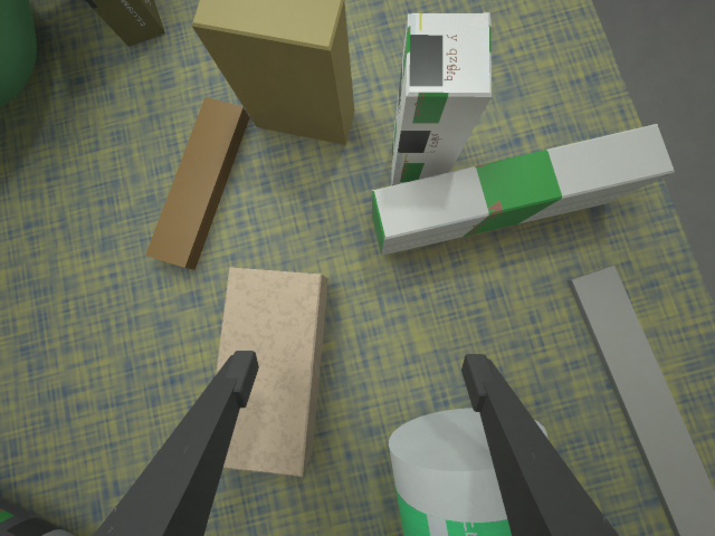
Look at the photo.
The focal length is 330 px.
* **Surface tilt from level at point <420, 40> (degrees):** 0
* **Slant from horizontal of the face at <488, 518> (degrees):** 6
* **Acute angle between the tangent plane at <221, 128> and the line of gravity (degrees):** 90
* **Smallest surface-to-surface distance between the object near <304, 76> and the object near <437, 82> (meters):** 0.024
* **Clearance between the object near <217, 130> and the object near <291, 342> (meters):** 0.028
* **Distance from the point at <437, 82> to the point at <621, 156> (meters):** 0.090
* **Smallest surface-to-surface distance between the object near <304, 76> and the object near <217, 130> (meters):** 0.006
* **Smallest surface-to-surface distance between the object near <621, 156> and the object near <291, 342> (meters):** 0.030
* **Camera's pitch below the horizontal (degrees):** 83
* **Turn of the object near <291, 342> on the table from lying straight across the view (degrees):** 85
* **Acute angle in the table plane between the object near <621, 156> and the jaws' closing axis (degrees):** 14
